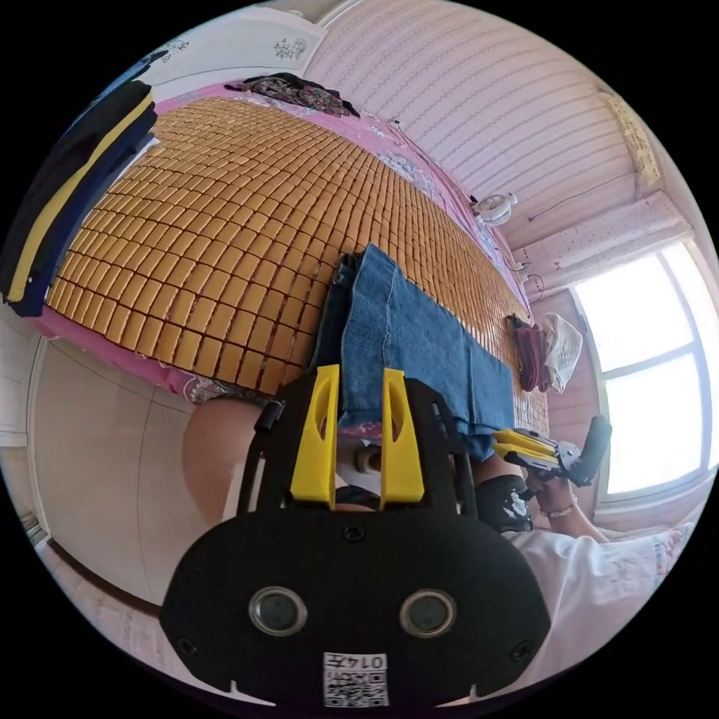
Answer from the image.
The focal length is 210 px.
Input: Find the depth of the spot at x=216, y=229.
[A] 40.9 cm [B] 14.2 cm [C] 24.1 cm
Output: [C]
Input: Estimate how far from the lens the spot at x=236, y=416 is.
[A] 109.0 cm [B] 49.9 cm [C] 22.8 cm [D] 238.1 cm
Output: [C]
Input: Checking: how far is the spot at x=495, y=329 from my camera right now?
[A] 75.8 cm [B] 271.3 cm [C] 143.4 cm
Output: [A]
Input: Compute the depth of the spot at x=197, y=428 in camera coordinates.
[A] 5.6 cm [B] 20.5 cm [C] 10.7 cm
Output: [B]
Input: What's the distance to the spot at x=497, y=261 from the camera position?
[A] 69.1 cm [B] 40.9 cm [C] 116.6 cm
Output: [C]
